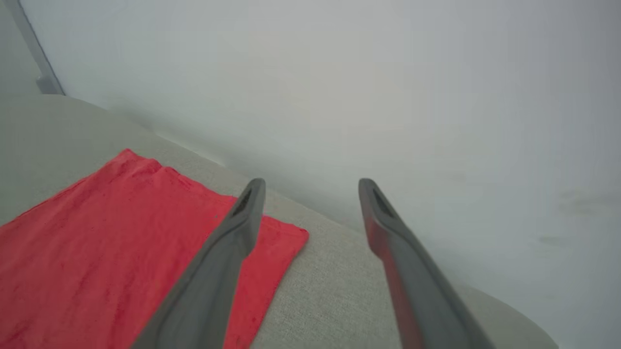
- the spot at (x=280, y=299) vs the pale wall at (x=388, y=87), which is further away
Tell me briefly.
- The pale wall at (x=388, y=87) is more distant.
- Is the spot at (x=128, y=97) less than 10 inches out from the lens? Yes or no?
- no
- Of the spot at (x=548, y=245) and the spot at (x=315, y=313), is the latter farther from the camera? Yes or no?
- no
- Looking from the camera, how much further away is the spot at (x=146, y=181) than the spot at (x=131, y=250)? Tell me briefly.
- It's 3.4 inches farther away.
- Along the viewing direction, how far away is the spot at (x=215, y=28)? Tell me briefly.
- Roughly 17.4 inches from the viewpoint.
